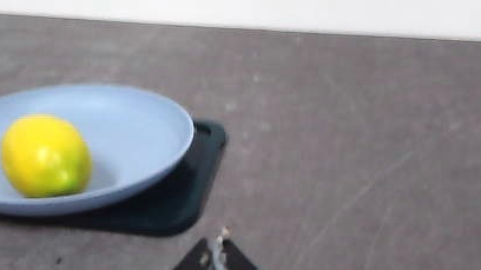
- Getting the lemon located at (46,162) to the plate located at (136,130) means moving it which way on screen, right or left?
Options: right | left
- right
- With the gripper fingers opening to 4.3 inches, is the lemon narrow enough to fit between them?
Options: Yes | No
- Yes
